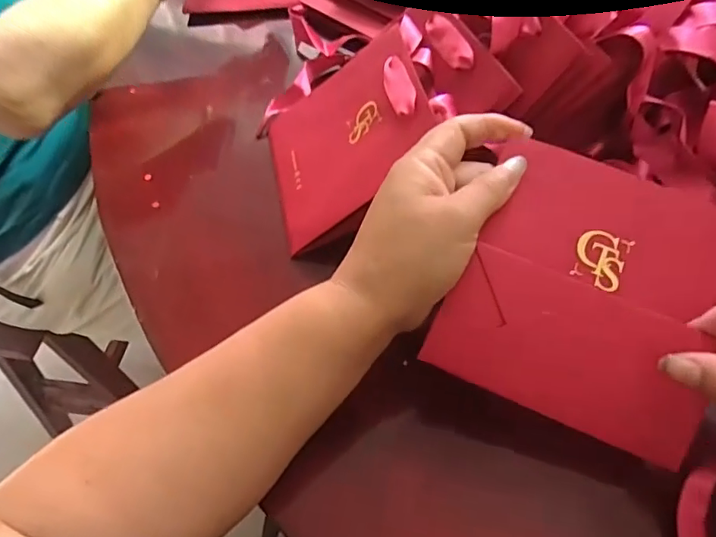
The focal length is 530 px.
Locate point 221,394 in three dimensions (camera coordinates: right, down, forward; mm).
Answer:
(-66, 61, 257)

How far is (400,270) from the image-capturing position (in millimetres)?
262

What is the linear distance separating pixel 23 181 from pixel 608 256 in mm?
644

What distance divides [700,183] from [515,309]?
0.634ft

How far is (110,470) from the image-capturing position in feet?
0.812

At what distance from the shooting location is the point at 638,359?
27.2cm

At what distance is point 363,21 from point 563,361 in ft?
1.319

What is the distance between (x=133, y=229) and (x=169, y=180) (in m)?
0.063

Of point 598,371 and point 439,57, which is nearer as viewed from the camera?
point 598,371

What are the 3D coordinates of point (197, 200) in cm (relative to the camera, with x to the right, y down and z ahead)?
(-13.0, -5.5, 43.2)

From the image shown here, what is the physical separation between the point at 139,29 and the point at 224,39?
201 mm

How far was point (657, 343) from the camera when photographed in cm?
27.1

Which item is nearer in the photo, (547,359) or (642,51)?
(547,359)

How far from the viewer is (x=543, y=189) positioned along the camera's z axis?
298 mm

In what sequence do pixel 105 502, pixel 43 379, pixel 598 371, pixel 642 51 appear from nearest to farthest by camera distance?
pixel 105 502 → pixel 598 371 → pixel 642 51 → pixel 43 379

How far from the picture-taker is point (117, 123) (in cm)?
50.2

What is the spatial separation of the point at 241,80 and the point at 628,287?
49.0 cm

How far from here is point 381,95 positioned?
0.384 m

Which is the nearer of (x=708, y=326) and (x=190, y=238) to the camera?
(x=708, y=326)

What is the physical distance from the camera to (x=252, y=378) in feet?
0.854

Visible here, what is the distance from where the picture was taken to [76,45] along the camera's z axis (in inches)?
17.22

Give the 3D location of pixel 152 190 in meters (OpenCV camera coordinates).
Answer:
(-0.168, -0.064, 0.436)

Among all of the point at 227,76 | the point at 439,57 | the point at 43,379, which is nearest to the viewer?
the point at 439,57
